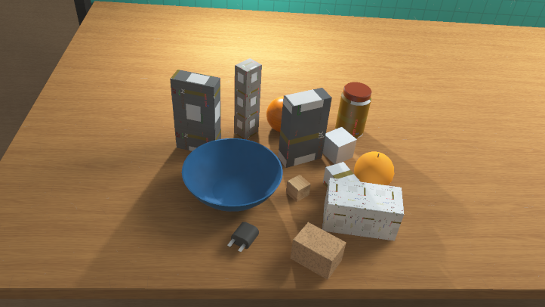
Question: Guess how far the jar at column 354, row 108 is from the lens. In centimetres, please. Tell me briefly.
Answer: Roughly 105.2 cm from the viewpoint.

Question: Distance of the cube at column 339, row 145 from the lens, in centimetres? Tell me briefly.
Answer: Maybe 101.4 cm.

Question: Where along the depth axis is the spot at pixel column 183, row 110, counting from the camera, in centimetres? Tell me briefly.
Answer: It's about 98.3 cm away.

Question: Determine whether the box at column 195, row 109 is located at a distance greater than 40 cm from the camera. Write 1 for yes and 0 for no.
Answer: 1

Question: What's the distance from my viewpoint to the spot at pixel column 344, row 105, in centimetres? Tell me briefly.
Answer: That's 106.3 cm.

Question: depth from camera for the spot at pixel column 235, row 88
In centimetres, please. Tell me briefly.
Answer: Around 102.1 cm.

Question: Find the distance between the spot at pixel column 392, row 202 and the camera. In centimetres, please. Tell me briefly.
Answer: Maybe 86.2 cm.

